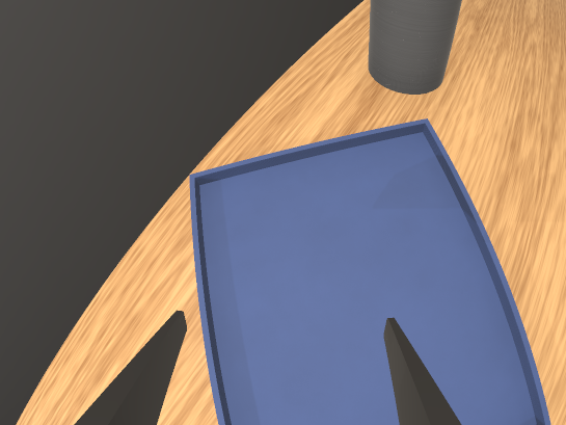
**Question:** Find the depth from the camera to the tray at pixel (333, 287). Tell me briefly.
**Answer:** Estimated at 22.8 centimeters.

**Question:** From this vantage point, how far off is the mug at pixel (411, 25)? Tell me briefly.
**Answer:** Somewhere near 23.3 centimeters.

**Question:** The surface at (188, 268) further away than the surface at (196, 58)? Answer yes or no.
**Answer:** no

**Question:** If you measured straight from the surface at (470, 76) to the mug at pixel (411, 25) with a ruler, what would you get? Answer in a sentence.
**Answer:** I'd say 12.6 centimeters.

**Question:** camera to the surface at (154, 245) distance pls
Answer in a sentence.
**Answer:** It's 26.9 centimeters away.

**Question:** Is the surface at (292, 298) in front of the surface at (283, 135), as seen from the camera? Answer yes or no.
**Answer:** yes

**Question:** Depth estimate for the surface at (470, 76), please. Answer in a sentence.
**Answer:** The depth is 30.6 centimeters.

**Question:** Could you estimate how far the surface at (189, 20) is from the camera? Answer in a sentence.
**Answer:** It's 54.5 centimeters away.

